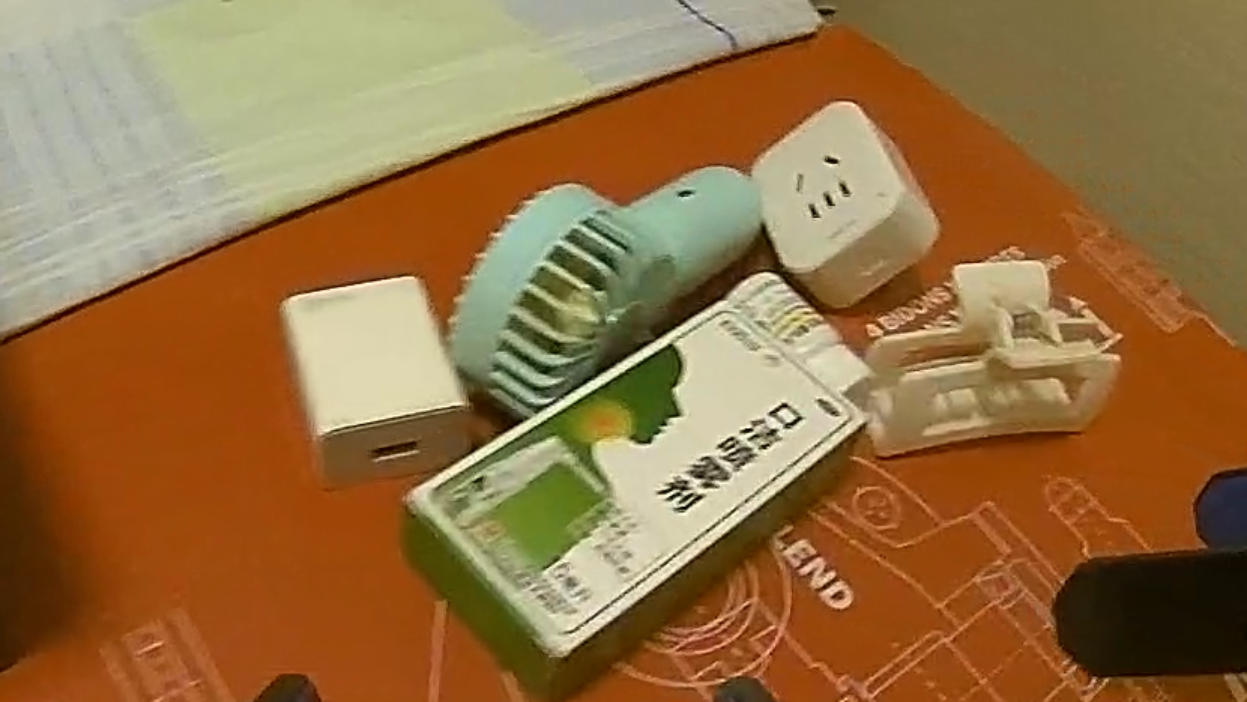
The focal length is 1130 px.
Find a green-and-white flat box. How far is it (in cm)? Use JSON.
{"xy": [631, 483], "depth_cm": 25.9}
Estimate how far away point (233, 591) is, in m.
0.26
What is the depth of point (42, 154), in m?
0.35
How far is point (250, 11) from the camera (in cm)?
41.3
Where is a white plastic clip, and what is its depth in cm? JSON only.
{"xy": [992, 367], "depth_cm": 29.3}
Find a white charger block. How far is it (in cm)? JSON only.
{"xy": [376, 378], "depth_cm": 28.0}
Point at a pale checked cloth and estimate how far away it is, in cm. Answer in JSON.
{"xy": [308, 74], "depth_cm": 39.1}
